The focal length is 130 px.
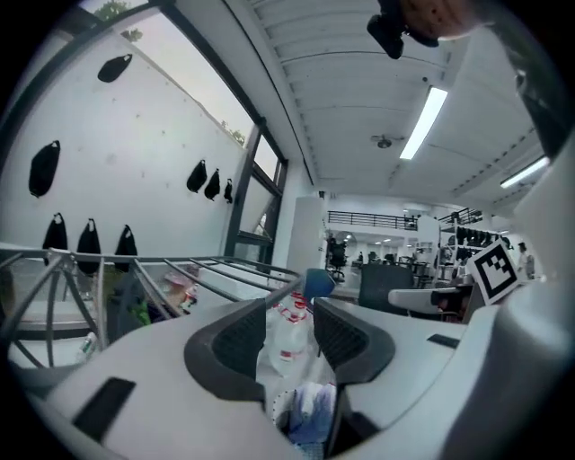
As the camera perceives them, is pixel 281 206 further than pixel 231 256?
Yes

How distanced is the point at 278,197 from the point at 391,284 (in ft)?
6.284

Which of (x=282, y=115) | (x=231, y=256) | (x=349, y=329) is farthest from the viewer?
(x=282, y=115)

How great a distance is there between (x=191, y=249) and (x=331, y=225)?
6.507 metres

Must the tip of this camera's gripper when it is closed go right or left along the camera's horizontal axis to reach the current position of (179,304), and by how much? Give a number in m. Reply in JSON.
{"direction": "left", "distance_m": 0.793}

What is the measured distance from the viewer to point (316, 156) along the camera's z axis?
99.53 inches

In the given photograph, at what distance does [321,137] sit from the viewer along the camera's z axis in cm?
198.2

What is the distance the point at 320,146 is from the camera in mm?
2224

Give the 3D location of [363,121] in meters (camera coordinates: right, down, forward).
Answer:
(1.043, -1.563, 1.481)

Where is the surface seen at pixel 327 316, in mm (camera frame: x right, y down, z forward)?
(29, 66, 93)

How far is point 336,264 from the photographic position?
14.822ft

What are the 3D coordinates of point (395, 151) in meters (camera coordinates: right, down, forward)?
(1.848, -1.403, 1.817)

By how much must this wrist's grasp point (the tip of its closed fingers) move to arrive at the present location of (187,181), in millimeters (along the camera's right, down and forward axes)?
(-755, -421, 710)

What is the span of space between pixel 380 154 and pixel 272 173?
2007mm

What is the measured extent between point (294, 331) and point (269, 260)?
1.302 metres

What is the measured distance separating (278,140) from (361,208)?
593.7 centimetres

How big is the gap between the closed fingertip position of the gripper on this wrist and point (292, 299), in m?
1.441

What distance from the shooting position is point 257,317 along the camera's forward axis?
0.097 metres

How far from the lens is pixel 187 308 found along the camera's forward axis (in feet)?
2.240

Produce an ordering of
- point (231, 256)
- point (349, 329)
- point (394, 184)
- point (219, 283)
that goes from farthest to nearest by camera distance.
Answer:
point (394, 184), point (231, 256), point (219, 283), point (349, 329)

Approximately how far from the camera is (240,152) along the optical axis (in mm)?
1296

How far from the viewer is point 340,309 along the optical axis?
8.9 cm

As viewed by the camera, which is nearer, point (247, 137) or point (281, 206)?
point (247, 137)

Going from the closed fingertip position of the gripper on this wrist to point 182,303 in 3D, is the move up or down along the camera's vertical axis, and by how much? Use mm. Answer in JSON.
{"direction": "down", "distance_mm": 435}

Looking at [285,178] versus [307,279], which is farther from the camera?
[285,178]

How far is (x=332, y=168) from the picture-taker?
2.802m

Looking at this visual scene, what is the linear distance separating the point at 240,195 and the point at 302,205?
1045 millimetres
